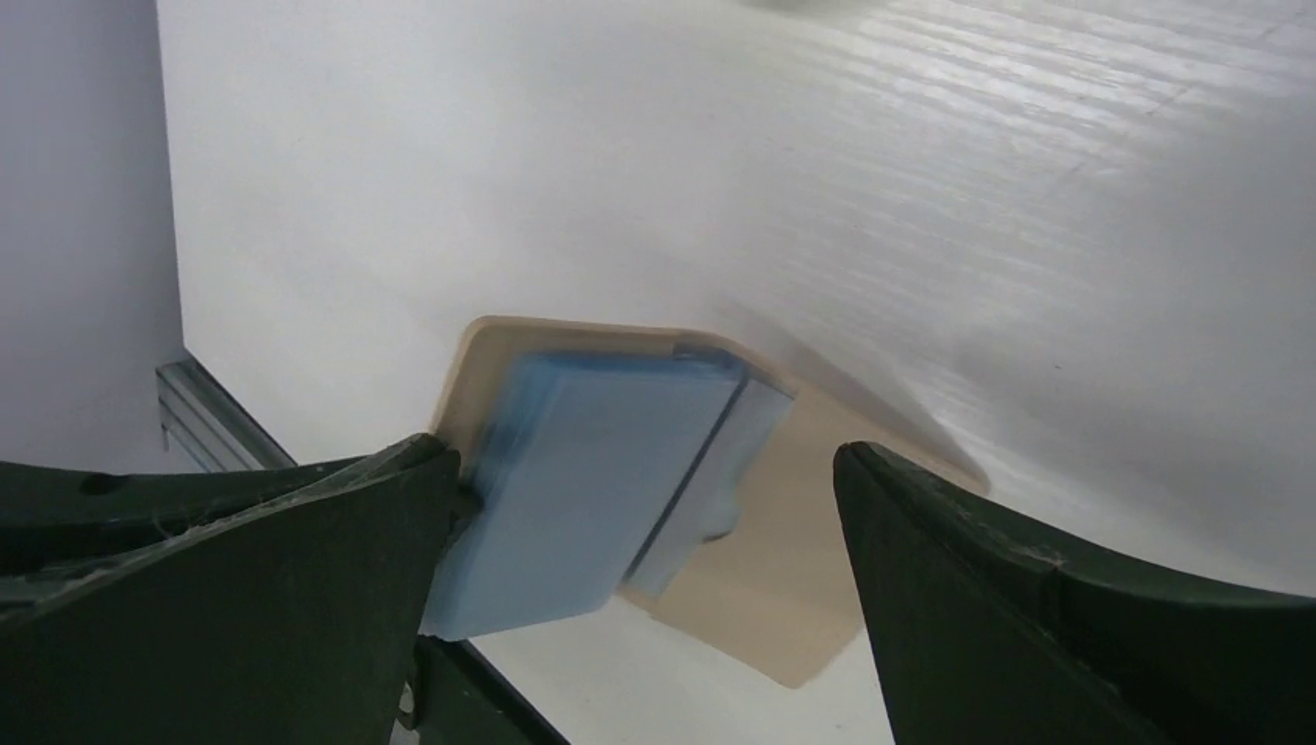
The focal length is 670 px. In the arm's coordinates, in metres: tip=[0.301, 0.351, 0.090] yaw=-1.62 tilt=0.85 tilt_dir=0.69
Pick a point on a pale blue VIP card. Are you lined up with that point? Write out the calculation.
Pale blue VIP card: pixel (606, 419)
Going straight down, the gripper lands at: (746, 399)
Gap right in the picture ≈ -0.015 m
Gap up in the picture ≈ 0.002 m
Picture right, in the arm's axes = (cos(yaw), sin(yaw)) = (cos(-1.62), sin(-1.62)) = (-0.049, -0.999)
Picture up, in the arm's axes = (-sin(yaw), cos(yaw)) = (0.999, -0.049)
Move = gap right · picture right + gap up · picture up = -0.015 · (-0.049, -0.999) + 0.002 · (0.999, -0.049) = (0.003, 0.015) m
New position = tip + move = (0.301, 0.351) + (0.003, 0.015) = (0.304, 0.366) m
Length of the move = √(0.003² + 0.015²) = 0.015 m
Lined up (within 0.02 m)? 0.015 < 0.02, so yes
